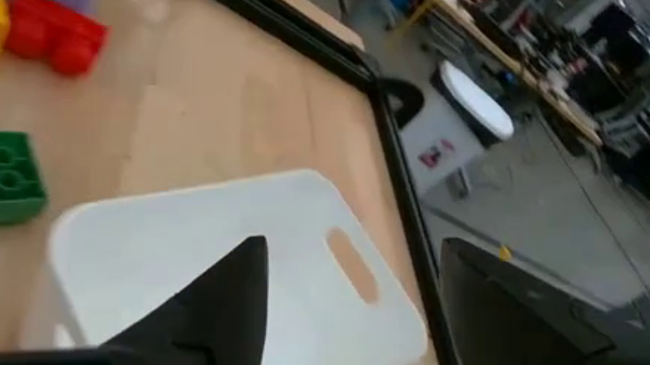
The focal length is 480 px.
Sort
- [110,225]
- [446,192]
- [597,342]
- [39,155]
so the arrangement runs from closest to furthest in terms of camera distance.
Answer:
[597,342] → [110,225] → [39,155] → [446,192]

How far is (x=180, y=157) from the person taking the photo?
1.213ft

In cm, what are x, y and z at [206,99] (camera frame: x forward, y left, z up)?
(43.5, 10.9, 7.6)

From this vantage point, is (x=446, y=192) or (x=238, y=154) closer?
(x=238, y=154)

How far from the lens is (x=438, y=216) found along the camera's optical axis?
252.9 centimetres

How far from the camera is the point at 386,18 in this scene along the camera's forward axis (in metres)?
3.782

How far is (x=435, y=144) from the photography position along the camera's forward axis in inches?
86.02

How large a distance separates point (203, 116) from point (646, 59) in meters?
5.410

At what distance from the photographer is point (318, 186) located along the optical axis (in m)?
0.333

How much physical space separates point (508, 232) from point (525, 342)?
316.4 cm

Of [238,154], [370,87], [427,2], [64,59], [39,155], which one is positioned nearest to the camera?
[39,155]

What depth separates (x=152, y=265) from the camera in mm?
273

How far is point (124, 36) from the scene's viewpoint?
41.4 centimetres

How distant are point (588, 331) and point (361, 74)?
0.632 metres

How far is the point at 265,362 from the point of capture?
305mm

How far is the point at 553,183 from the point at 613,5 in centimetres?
192.0

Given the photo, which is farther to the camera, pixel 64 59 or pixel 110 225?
pixel 64 59

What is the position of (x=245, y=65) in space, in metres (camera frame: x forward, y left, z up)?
(0.520, 0.087, 0.127)

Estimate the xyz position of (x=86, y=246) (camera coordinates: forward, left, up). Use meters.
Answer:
(0.205, 0.104, -0.028)

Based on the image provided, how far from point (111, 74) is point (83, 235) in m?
0.214

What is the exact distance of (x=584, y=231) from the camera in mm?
4102

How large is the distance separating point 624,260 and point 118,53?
4865 mm

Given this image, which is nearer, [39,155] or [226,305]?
[226,305]
